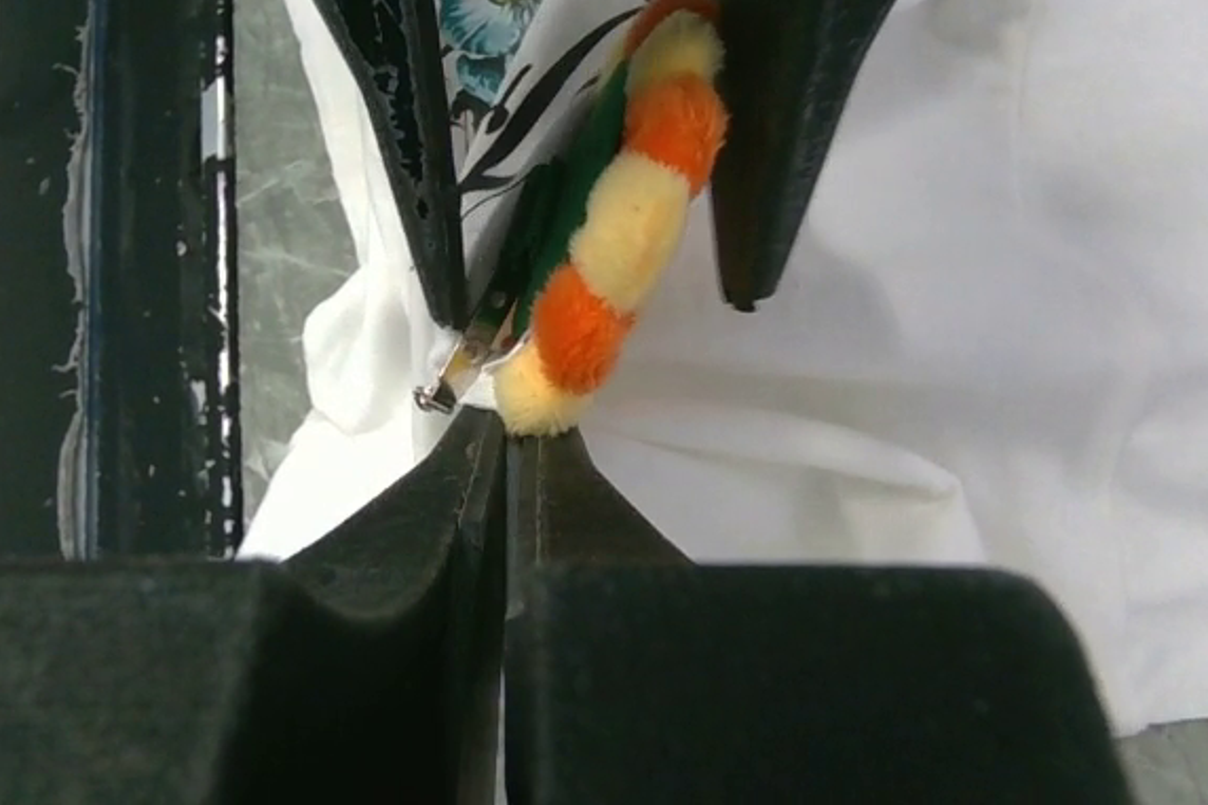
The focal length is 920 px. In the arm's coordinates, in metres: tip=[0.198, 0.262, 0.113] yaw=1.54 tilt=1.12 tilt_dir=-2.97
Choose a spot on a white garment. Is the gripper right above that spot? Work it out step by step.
White garment: at (1076, 379)
Where the gripper would land: (684, 441)
Offset right in the image ≈ 0.092 m
Offset up in the image ≈ 0.012 m
Image right, in the arm's axes = (cos(yaw), sin(yaw)) = (cos(1.54), sin(1.54)) = (0.031, 1.000)
Image up, in the arm's axes = (-sin(yaw), cos(yaw)) = (-1.000, 0.031)
Move = offset right · image right + offset up · image up = 0.092 · (0.031, 1.000) + 0.012 · (-1.000, 0.031) = (-0.009, 0.092) m
New position = tip + move = (0.198, 0.262) + (-0.009, 0.092) = (0.189, 0.354) m
Distance to move = √((-0.009)² + 0.092²) = 0.092 m
Lined up (within 0.02 m)? 0.092 ≥ 0.02, so no
